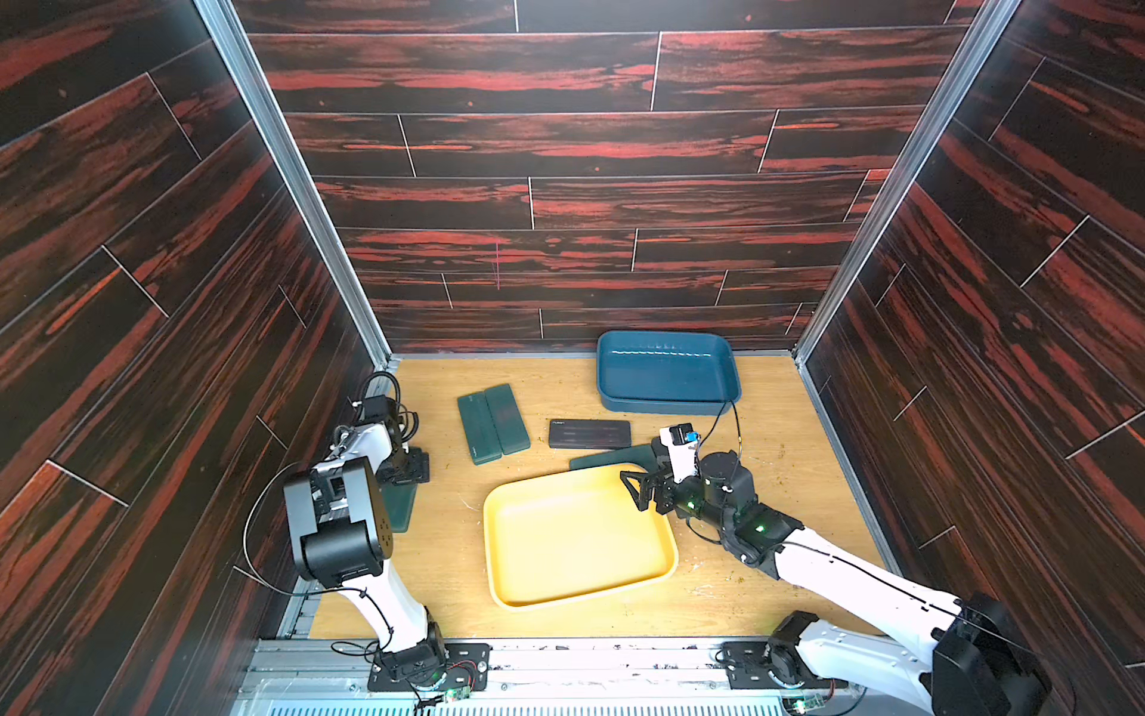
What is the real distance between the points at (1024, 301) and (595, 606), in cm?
81.5
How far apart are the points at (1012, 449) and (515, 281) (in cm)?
96.0
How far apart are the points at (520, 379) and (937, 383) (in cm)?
88.6
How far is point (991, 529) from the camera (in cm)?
69.6
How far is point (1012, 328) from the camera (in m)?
0.66
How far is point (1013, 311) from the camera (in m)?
0.65
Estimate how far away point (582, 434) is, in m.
1.04
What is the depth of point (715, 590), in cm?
83.8
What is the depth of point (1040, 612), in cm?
62.7
